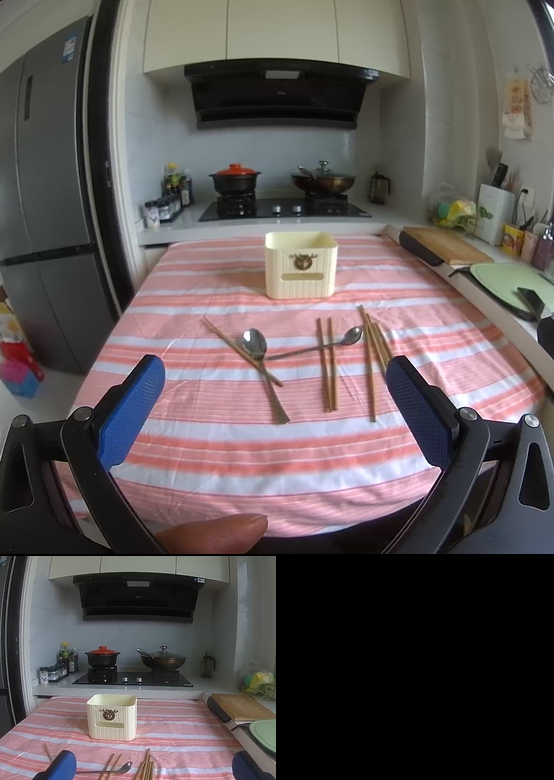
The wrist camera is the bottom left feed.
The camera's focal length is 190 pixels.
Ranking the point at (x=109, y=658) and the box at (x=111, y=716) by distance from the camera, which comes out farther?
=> point at (x=109, y=658)
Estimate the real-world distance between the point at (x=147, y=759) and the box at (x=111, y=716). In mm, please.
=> 179
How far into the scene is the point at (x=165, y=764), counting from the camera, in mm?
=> 469
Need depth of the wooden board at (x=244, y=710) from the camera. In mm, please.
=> 673
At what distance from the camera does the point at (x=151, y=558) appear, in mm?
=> 1122
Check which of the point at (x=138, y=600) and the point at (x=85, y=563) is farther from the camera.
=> point at (x=138, y=600)
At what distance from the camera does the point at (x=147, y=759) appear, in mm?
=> 492
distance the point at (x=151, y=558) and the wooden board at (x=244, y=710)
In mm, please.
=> 1070
